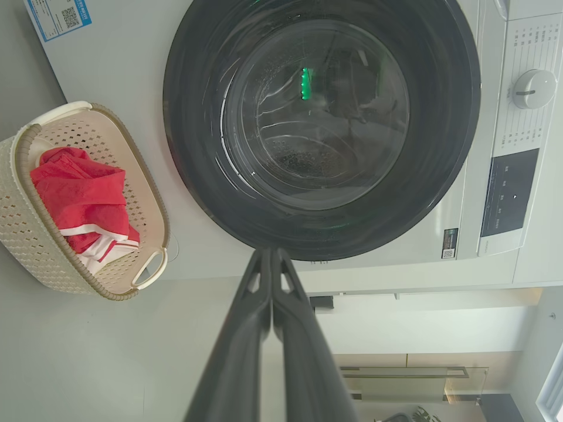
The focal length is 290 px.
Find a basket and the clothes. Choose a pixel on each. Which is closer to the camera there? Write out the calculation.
Basket: at (0, 198), depth ≈ 35.0 cm
Clothes: at (84, 198), depth ≈ 41.9 cm
Compare the depths: 35.0 < 41.9
Answer: basket
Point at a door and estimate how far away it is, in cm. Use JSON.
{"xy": [194, 146], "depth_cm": 48.8}
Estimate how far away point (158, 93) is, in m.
0.482
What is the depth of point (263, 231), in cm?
53.8
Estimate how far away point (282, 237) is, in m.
0.538
